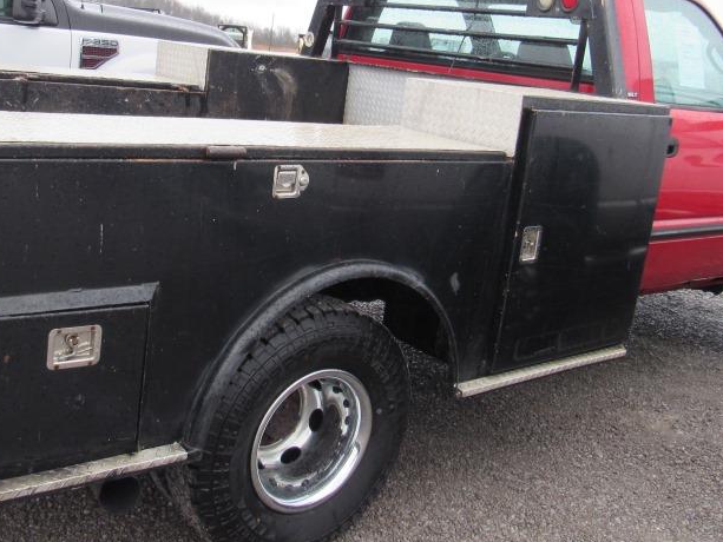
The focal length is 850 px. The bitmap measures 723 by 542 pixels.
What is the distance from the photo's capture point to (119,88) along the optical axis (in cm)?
365

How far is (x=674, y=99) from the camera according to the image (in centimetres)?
390

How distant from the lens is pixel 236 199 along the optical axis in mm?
2173

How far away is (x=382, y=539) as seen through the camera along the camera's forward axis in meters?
2.91

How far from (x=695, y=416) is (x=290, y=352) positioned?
8.79 feet

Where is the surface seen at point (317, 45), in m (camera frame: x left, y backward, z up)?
(0.26, -5.01, 1.35)

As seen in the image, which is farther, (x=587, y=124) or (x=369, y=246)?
(x=587, y=124)

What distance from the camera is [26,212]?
180 cm

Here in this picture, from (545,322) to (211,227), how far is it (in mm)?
1544

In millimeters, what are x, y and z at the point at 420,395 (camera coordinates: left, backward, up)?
(-270, -4094, -578)

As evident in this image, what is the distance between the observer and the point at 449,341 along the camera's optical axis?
115 inches

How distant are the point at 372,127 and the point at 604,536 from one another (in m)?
1.65

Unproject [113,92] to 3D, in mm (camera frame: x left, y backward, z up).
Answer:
(1093, -3638, 788)

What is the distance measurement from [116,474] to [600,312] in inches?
82.4

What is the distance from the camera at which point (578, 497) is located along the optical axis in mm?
3400

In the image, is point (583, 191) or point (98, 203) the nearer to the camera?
point (98, 203)

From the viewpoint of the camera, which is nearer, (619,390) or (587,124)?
(587,124)

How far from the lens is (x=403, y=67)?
14.6 feet

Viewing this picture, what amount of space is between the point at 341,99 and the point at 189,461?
2.54 meters

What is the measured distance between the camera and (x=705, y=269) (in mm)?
4384

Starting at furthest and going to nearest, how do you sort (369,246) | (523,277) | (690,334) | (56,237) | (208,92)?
(690,334) > (208,92) > (523,277) > (369,246) > (56,237)

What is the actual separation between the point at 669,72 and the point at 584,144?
1.07m

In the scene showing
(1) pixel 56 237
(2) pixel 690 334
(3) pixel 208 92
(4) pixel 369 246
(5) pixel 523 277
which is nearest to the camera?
(1) pixel 56 237
